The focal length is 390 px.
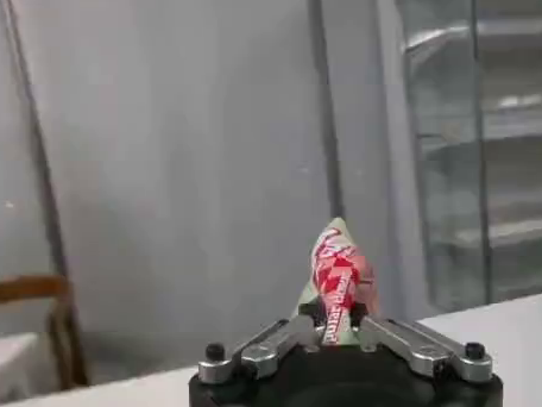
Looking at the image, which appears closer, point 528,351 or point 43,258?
point 528,351

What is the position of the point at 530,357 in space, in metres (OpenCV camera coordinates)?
(0.331, 0.197, 0.463)

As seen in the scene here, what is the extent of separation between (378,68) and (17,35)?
1.541m

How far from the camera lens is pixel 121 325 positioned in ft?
5.933

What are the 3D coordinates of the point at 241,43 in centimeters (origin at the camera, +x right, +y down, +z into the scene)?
(-12.5, -71.3, 178.6)

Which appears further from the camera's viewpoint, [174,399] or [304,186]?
[304,186]

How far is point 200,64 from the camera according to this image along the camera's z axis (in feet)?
5.829

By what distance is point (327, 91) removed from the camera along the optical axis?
1.823m

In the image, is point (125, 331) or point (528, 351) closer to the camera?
point (528, 351)

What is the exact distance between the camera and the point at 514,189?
167.0 centimetres

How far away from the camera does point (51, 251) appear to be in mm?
1760

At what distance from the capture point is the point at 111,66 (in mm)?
1747

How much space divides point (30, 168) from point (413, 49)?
5.406ft

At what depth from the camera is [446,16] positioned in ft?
4.057

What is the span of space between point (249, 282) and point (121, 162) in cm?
77.3

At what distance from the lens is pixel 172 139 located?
1784 millimetres

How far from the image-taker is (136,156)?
1.775 meters

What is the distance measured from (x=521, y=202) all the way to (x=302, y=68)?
1171 mm

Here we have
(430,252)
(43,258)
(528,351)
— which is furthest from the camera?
(43,258)

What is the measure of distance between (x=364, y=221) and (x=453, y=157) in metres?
0.649

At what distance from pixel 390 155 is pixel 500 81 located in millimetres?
575

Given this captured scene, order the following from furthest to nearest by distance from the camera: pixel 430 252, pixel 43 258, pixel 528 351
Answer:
pixel 43 258 > pixel 430 252 > pixel 528 351

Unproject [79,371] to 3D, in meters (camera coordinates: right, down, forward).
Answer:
(-0.679, 0.600, 1.445)
